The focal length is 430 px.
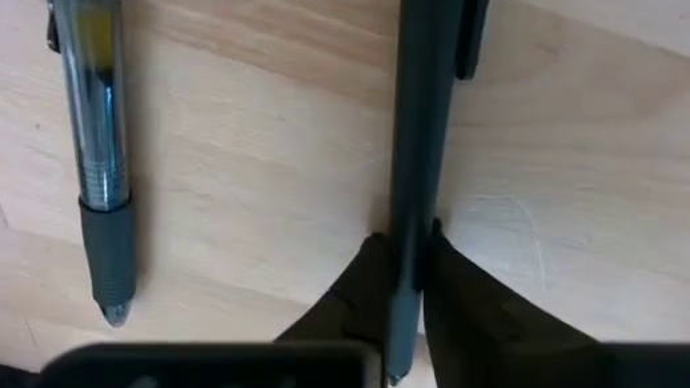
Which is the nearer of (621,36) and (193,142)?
(621,36)

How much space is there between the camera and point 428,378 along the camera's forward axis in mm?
130

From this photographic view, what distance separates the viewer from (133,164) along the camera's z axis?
0.095 metres

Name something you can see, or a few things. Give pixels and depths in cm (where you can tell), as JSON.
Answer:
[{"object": "dark pen", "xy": [425, 111], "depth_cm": 7.4}, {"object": "clear pen", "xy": [91, 138]}]

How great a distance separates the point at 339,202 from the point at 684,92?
70mm

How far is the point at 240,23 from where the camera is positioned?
0.077 m

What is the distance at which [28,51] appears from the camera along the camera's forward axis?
87 millimetres

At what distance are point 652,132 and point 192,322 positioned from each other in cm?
12.4

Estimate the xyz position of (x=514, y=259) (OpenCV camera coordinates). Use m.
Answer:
(0.040, 0.015, 0.100)

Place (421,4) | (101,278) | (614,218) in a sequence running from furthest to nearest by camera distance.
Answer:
(101,278) > (614,218) > (421,4)

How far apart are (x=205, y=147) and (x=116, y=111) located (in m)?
0.018

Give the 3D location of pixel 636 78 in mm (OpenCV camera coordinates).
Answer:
(52, -21, 73)

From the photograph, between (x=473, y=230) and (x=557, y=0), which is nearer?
(x=557, y=0)

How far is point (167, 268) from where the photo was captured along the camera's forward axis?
11.5 cm

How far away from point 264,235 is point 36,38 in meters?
0.062

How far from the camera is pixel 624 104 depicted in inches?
3.00

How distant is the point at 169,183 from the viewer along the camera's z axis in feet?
0.324

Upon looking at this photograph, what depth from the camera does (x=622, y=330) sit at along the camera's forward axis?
0.112 meters
